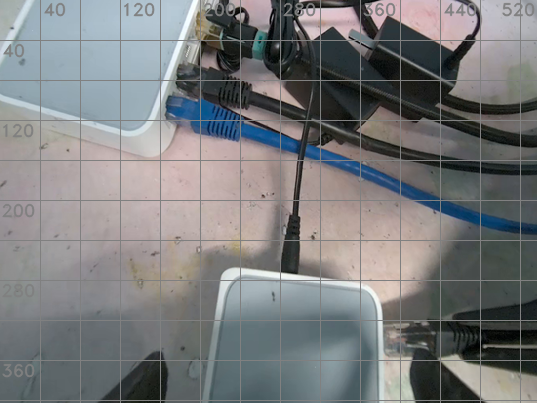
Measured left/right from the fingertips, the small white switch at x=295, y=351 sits 0.4 centimetres right.
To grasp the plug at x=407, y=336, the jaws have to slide right.
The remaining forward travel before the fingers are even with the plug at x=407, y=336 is 1.9 centimetres.
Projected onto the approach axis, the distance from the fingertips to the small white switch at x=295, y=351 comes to 0.8 centimetres.
